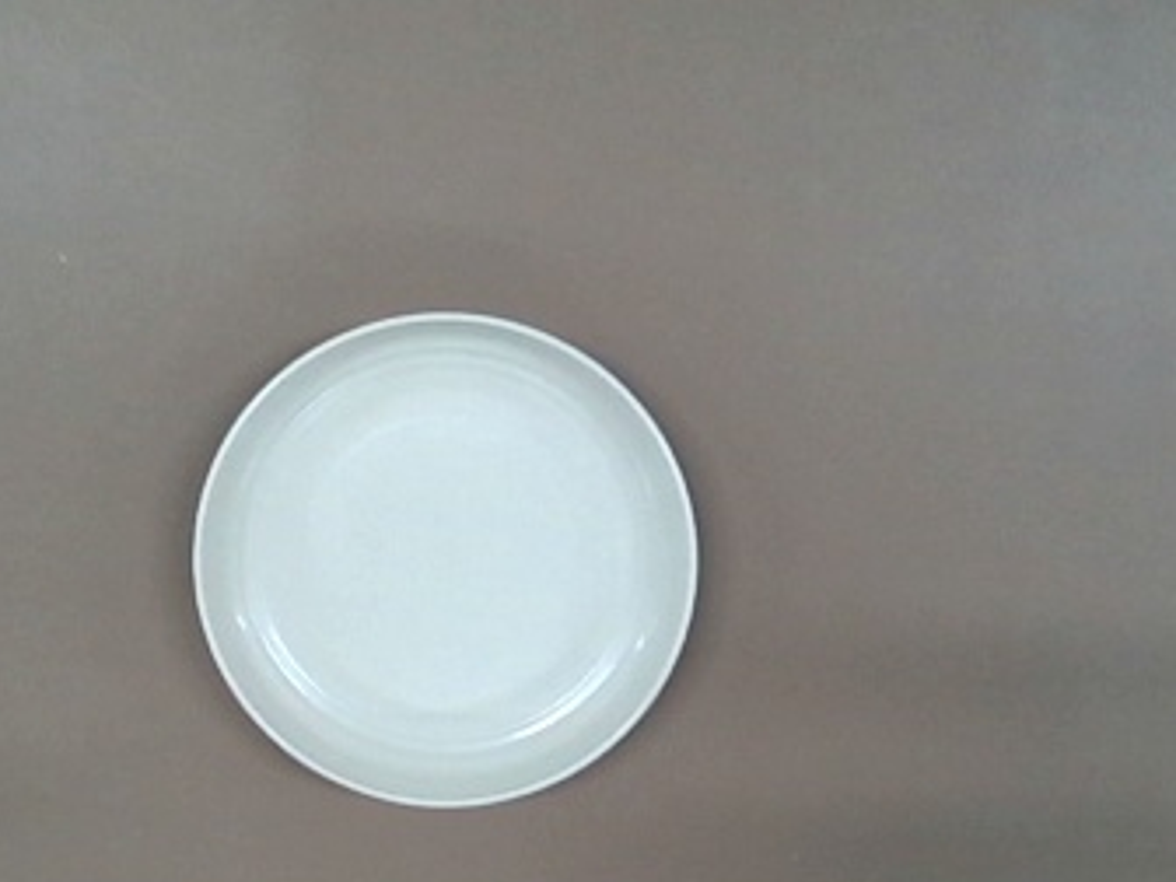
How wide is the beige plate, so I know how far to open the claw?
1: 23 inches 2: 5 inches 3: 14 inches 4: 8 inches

4

